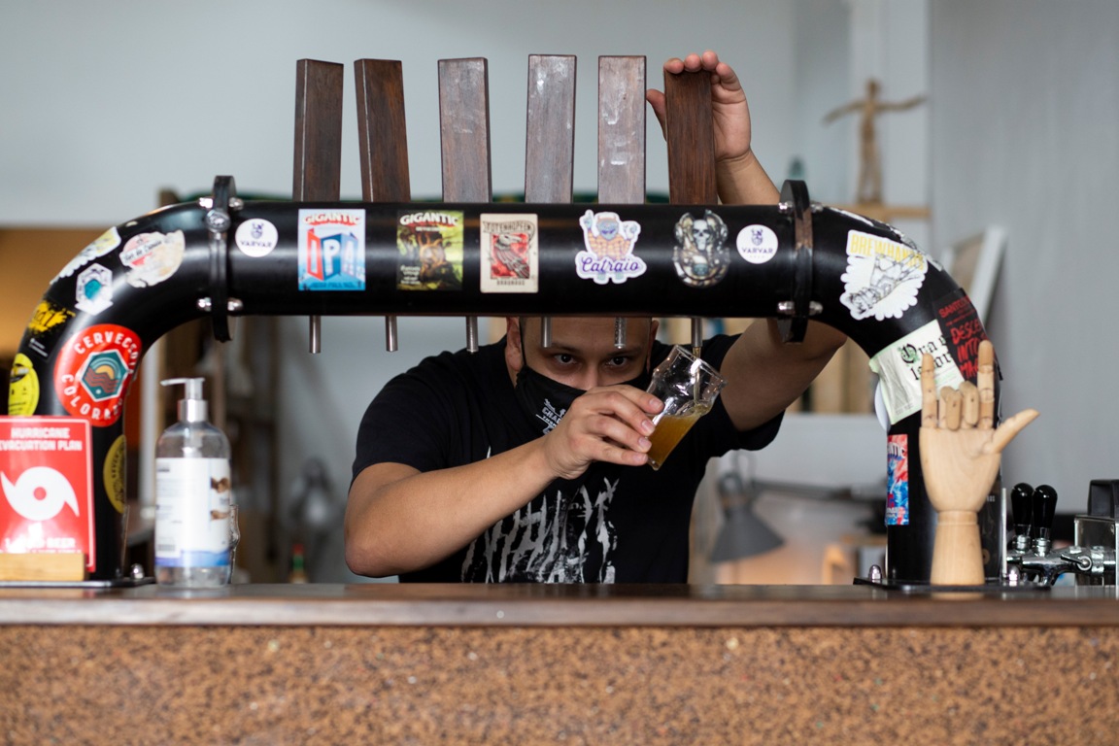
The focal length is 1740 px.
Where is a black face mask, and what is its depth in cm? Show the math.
Position in the image: (552, 393)
Edges: (517, 396), (647, 387)
Size in pixels = √((647 - 517)² + (396 - 387)²) = 130 px
Actual size ≈ 15.9 cm
Depth = focal length · actual size / size in pixels = 1740 · 15.9 / 130 = 212.8 cm
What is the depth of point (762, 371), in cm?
212.9
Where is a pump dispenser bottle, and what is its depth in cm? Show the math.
Position in the image: (191, 496)
Edges: (191, 378), (191, 586)
Size in pixels = 586 - 378 = 208 px
Actual size ≈ 19.3 cm
Depth = focal length · actual size / size in pixels = 1740 · 19.3 / 208 = 161.5 cm
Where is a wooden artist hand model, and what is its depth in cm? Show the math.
Position in the image: (963, 463)
Edges: (954, 584), (985, 340)
Size in pixels = √((985 - 954)² + (584 - 340)²) = 246 px
Actual size ≈ 23.2 cm
Depth = focal length · actual size / size in pixels = 1740 · 23.2 / 246 = 164.1 cm
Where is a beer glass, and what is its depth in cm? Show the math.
Position in the image: (680, 399)
Edges: (655, 467), (696, 356)
Size in pixels = √((696 - 655)² + (467 - 356)²) = 118 px
Actual size ≈ 12.3 cm
Depth = focal length · actual size / size in pixels = 1740 · 12.3 / 118 = 181.4 cm
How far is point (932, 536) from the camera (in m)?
1.674
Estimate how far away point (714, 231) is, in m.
1.693
